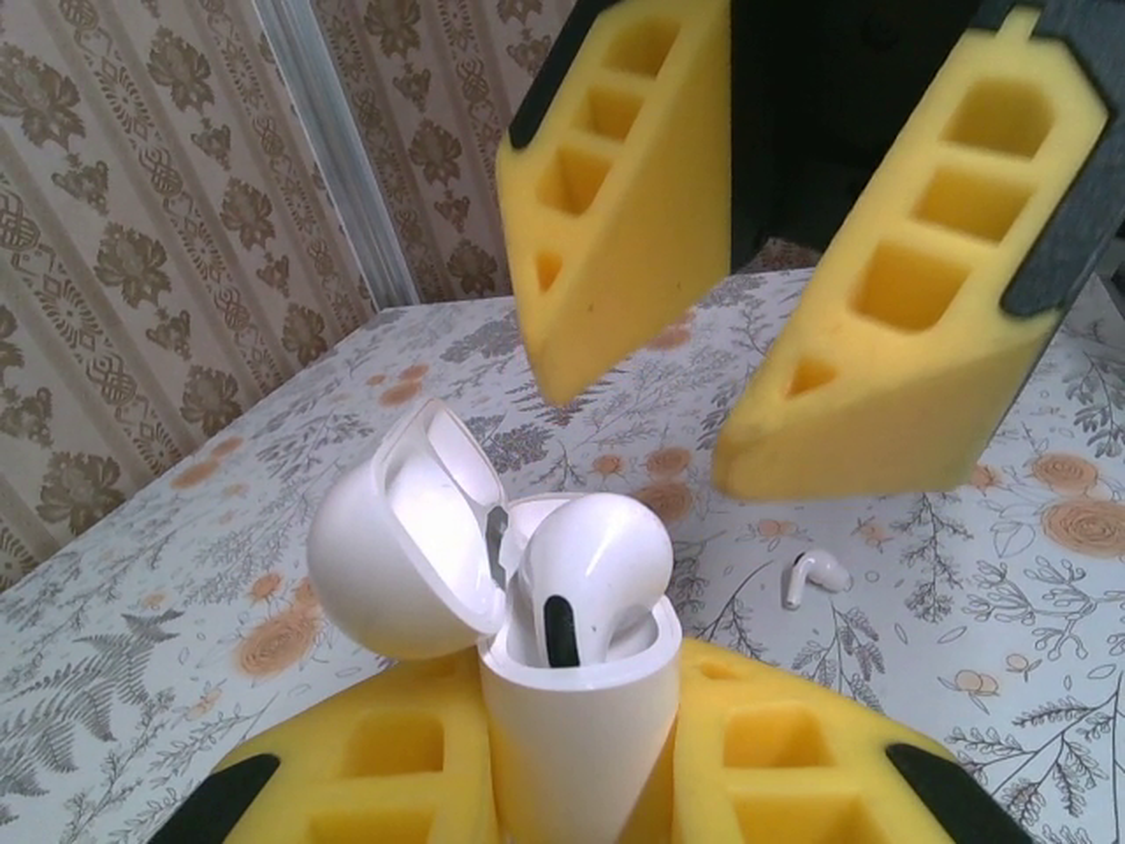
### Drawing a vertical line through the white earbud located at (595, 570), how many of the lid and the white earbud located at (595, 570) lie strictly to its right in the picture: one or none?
none

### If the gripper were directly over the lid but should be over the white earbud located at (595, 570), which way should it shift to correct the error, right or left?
right

